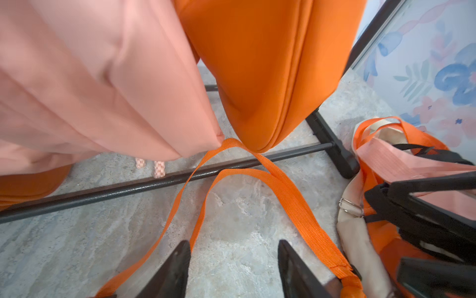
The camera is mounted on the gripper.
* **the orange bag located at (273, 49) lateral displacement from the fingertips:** 22 mm to the right
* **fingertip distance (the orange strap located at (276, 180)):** 188 mm
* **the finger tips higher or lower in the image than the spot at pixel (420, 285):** higher
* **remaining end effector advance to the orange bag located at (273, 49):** 49 mm
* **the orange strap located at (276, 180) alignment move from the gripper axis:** 68 mm to the right / 73 mm down
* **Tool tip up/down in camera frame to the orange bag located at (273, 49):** up
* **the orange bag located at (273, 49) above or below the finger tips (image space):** above
